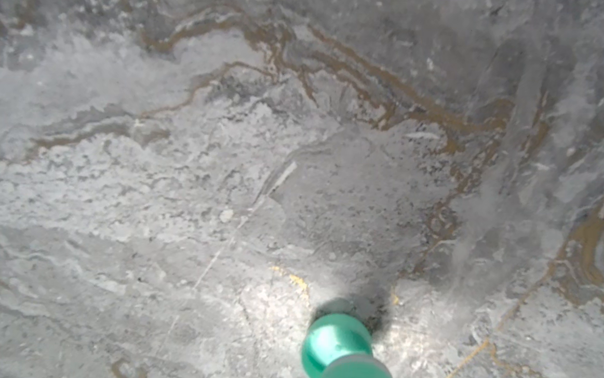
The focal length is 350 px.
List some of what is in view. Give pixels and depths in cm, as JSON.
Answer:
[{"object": "green cap", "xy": [336, 340], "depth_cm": 11.9}]

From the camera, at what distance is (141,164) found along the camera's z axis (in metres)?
0.132

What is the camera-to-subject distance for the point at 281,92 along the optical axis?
11.7 centimetres

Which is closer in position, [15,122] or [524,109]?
[524,109]

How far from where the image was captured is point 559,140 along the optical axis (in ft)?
0.326

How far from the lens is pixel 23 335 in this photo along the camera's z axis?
15.7 centimetres

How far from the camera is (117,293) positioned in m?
0.144

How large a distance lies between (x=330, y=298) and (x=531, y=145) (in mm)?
83

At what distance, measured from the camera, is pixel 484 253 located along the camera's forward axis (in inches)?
4.34

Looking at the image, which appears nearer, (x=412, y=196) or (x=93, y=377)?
(x=412, y=196)

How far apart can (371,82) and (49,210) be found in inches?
4.82

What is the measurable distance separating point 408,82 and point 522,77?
0.034 metres

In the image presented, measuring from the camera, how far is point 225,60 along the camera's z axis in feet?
0.391

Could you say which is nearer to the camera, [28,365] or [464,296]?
[464,296]

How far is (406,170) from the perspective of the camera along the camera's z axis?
112 millimetres

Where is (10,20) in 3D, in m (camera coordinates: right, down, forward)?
(-0.091, -0.049, 0.132)

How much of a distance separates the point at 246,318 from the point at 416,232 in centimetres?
7.1

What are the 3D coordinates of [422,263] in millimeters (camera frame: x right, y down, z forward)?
(42, 24, 116)
